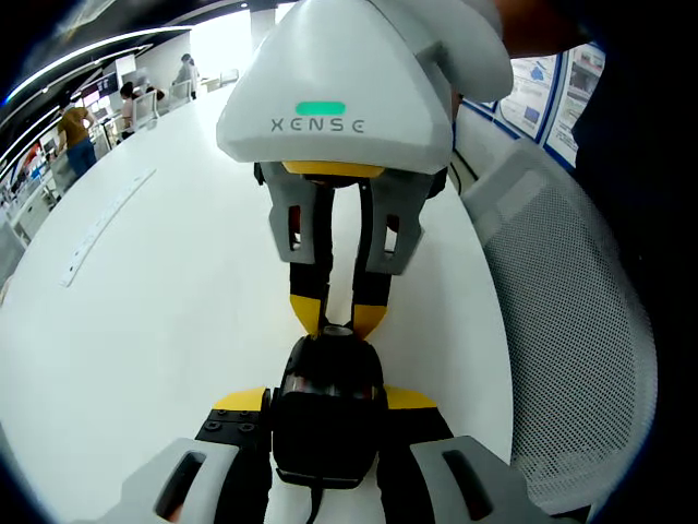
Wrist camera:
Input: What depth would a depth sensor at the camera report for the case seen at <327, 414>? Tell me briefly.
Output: Depth: 73mm.
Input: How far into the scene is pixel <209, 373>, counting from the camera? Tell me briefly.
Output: 148mm from the camera.
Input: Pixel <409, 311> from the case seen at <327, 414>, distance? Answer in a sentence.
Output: That's roughly 139mm.
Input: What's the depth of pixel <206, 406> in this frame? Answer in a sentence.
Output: It's 133mm away.
